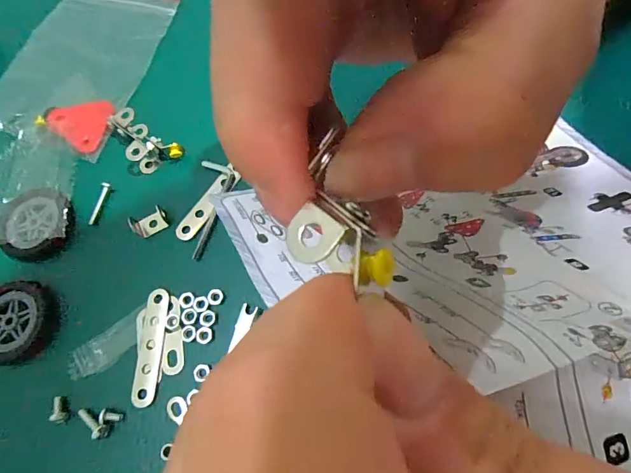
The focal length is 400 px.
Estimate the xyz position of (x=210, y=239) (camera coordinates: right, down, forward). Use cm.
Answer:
(-5.0, 0.1, 19.1)

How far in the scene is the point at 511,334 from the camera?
8.9 cm

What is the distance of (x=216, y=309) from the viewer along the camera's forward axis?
0.18m

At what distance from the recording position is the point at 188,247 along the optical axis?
191mm

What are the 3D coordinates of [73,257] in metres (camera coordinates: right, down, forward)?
(-0.118, 0.010, 0.196)

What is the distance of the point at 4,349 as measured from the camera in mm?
178

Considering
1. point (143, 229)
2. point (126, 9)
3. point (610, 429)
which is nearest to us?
point (610, 429)

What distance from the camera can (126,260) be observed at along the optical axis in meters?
0.19

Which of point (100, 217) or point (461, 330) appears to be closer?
point (461, 330)

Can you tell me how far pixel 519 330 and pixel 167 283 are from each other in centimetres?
14.9

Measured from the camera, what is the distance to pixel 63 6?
0.840 ft

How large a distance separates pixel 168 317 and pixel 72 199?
0.09 metres

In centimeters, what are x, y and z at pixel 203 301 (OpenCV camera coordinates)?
(-5.0, 2.9, 18.0)

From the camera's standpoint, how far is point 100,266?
193 mm

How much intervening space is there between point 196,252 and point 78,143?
0.09 m

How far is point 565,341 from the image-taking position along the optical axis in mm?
89

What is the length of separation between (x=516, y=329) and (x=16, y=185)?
234 mm

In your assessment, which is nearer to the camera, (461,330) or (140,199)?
(461,330)

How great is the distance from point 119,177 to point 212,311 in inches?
3.62

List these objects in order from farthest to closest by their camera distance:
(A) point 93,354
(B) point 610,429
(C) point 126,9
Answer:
(C) point 126,9 > (A) point 93,354 > (B) point 610,429

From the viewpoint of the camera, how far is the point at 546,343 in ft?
0.29

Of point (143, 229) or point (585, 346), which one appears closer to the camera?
point (585, 346)

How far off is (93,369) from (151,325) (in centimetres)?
3.0
